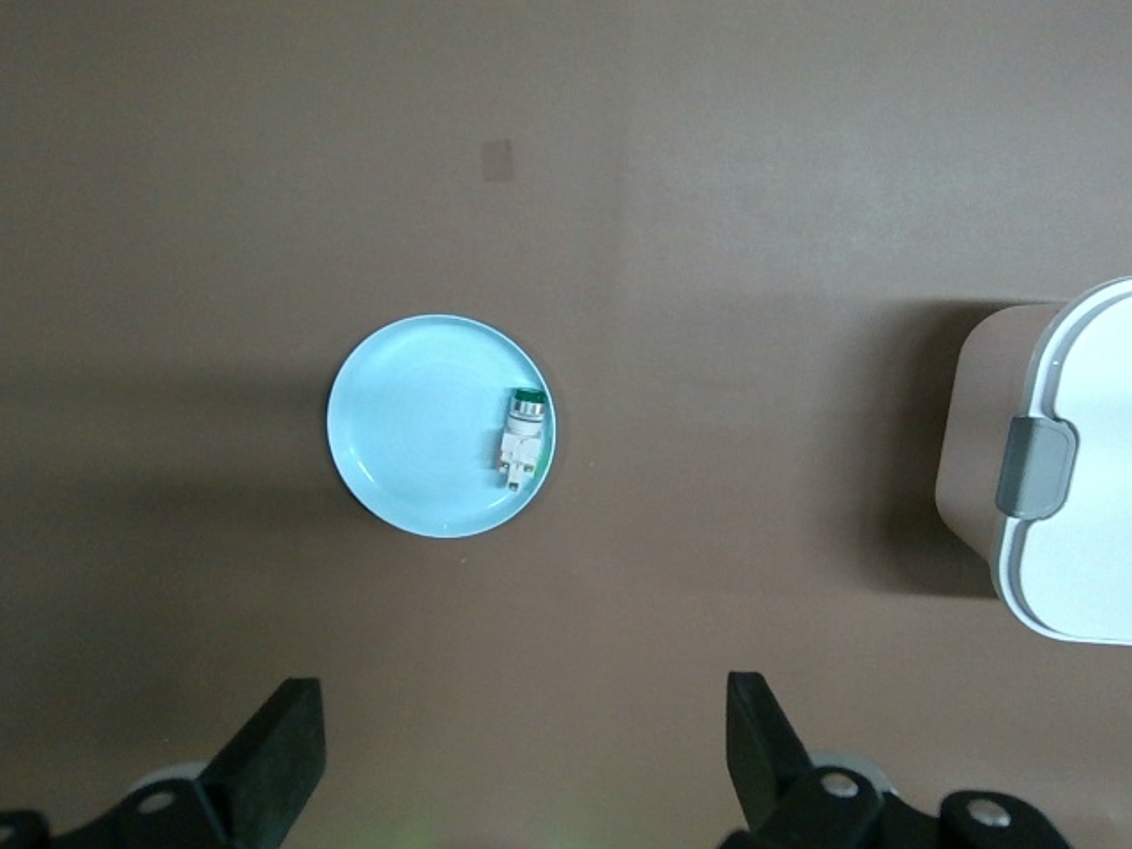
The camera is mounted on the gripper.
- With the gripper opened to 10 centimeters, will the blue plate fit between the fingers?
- No
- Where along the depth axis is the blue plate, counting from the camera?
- 56.3 centimeters
